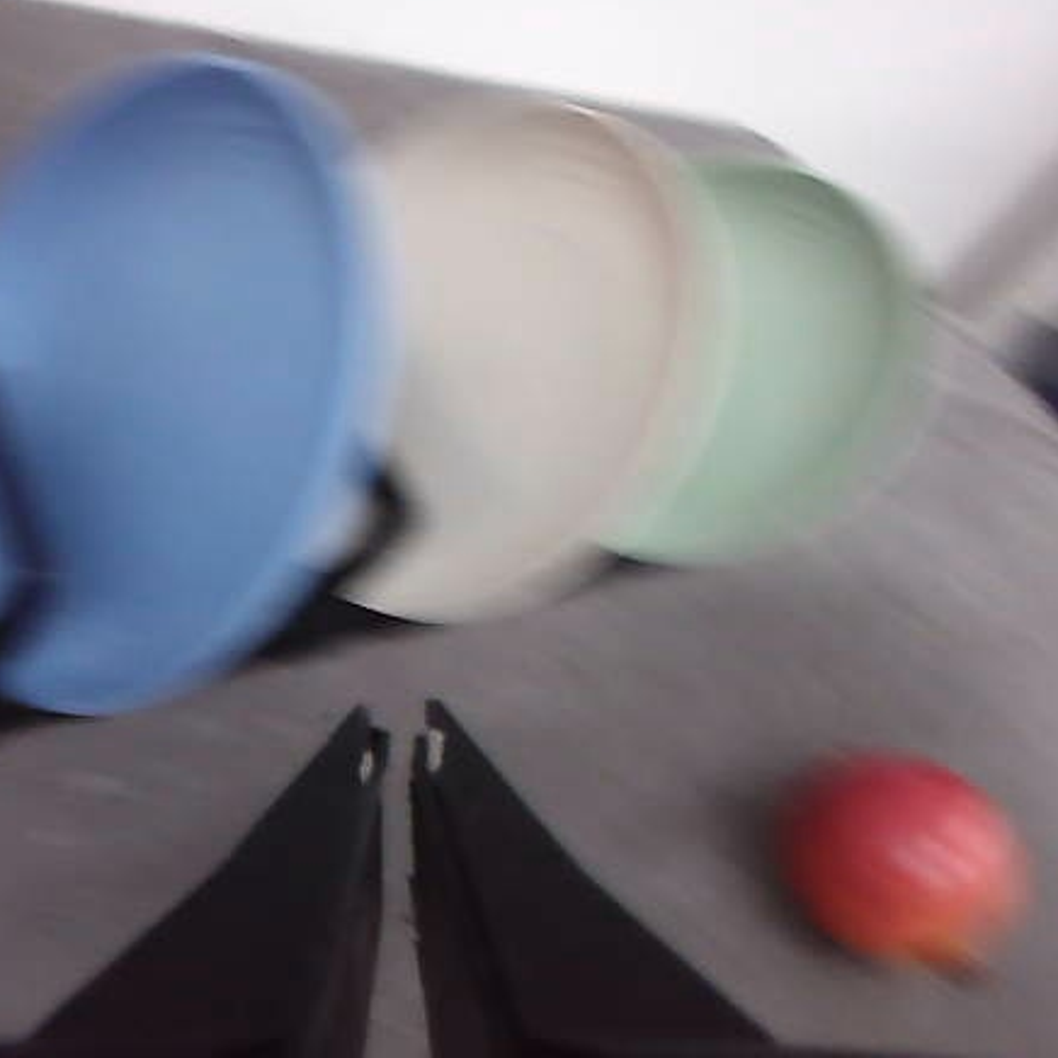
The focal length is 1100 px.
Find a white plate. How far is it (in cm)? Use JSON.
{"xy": [525, 357], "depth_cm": 43.5}
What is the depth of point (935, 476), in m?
0.750
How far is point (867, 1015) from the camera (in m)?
0.424
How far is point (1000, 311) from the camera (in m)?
1.543
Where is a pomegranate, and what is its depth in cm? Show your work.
Location: (901, 857)
Endpoints: (847, 950), (950, 771)
Span in pixels = √((950 - 847)² + (950 - 771)²) = 207 px
True span ≈ 7.9 cm
Distance from the camera = focal length × true span / span in pixels = 1100 × 7.9 / 207 = 42.0 cm
